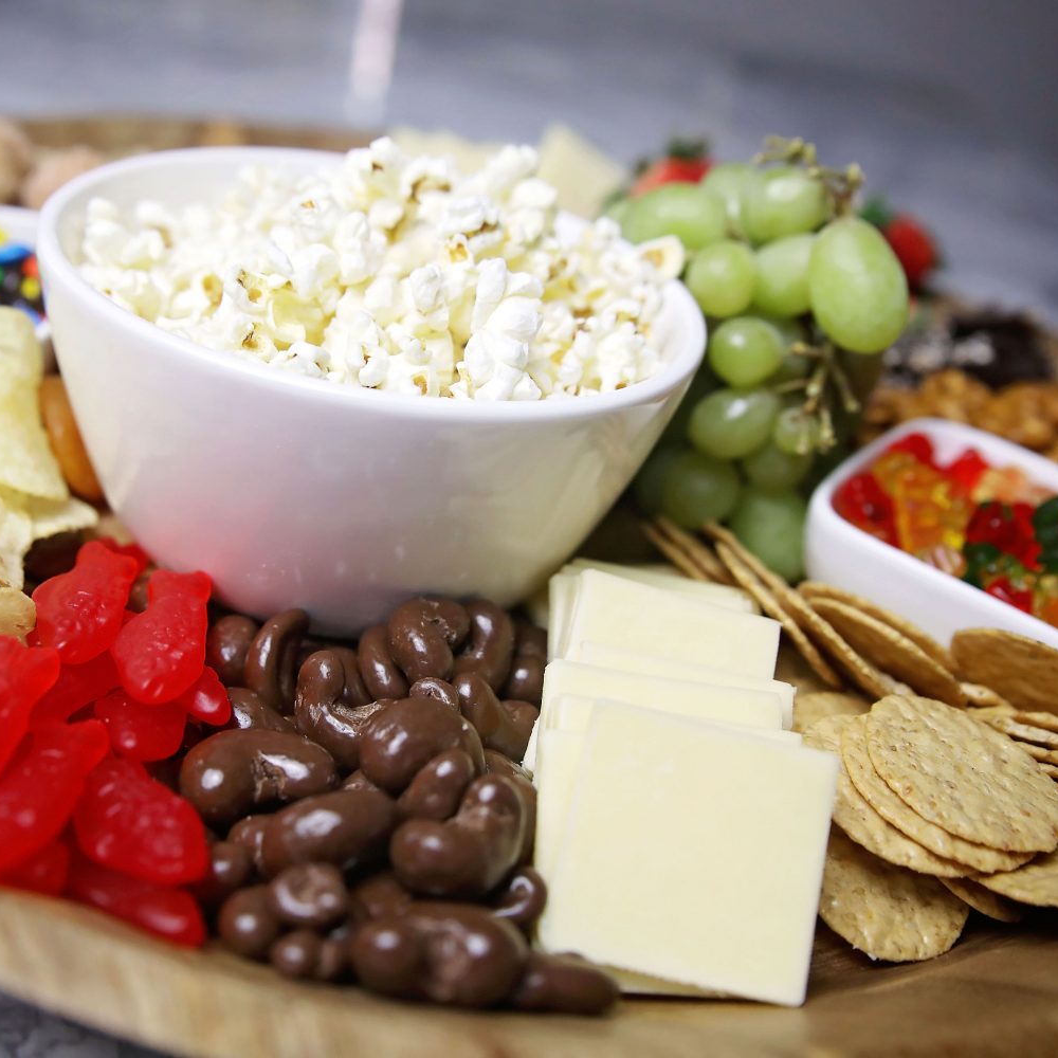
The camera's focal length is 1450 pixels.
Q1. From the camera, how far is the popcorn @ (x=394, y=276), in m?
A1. Looks like 0.344 m.

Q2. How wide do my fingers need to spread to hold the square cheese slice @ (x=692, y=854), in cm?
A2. The square cheese slice @ (x=692, y=854): about 5.6 cm.

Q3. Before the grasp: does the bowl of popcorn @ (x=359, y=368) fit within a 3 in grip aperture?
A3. No

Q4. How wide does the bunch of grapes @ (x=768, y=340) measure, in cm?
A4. 7.8 cm, roughly.

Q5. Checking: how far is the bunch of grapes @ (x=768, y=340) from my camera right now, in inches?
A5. It's 15.0 in away.

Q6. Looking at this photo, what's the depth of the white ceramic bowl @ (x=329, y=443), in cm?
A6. 31.6 cm.

